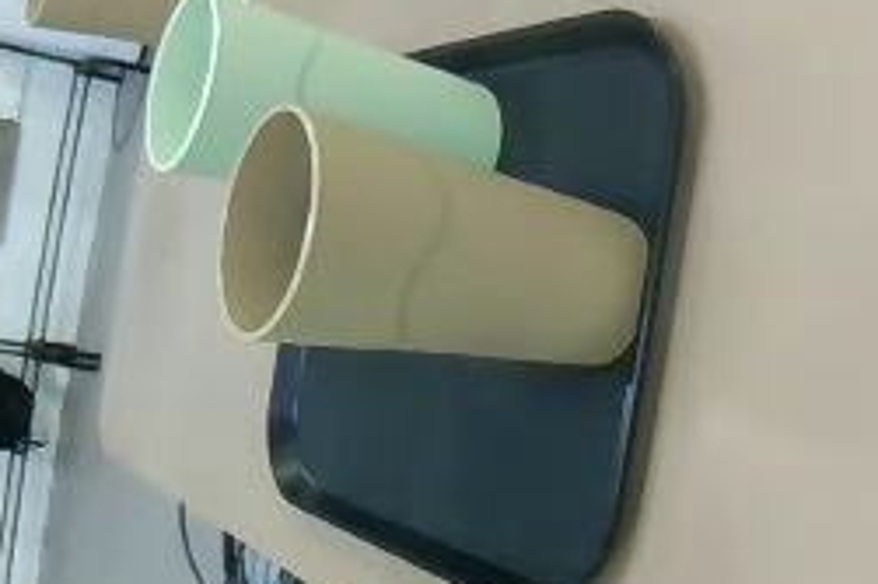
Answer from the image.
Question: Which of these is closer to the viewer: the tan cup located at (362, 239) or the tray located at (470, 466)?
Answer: The tan cup

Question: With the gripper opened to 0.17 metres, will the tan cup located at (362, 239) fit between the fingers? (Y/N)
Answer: Y

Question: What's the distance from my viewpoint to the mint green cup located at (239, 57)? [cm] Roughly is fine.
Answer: 53 centimetres

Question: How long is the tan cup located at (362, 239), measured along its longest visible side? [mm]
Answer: 168 millimetres

